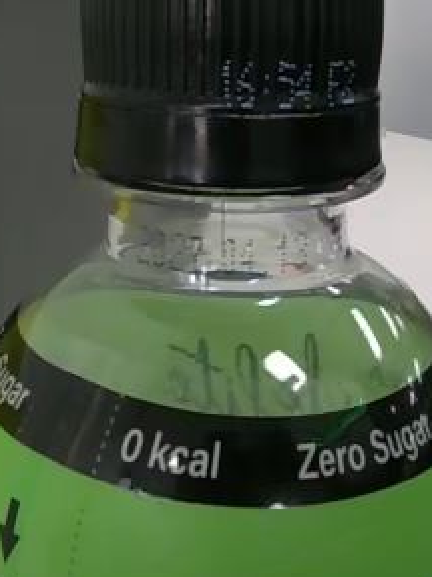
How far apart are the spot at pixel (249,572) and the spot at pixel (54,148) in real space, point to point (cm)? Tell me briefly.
Straight line: 22.7 cm.

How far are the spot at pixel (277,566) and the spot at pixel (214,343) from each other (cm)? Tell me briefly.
Close to 2.3 cm.

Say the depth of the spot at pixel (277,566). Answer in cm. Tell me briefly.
Around 7.8 cm.

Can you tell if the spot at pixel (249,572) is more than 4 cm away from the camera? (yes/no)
yes

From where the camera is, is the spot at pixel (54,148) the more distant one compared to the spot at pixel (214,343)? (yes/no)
yes

